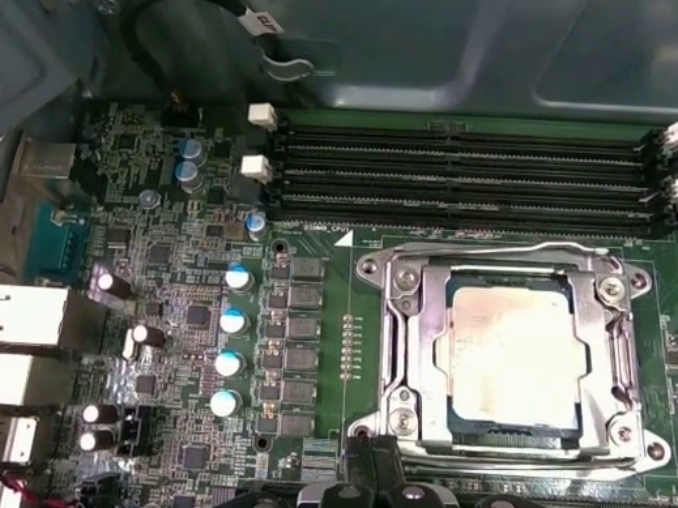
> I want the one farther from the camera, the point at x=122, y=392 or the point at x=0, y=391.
the point at x=122, y=392
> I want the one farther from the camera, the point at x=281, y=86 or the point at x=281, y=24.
the point at x=281, y=86
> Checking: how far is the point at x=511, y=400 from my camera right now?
16.4 cm
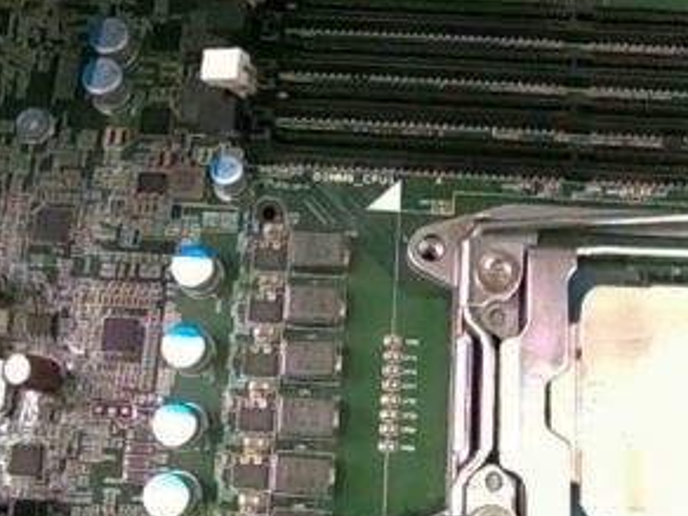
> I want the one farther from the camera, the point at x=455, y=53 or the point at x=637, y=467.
the point at x=455, y=53
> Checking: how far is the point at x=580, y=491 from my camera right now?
16.6 cm
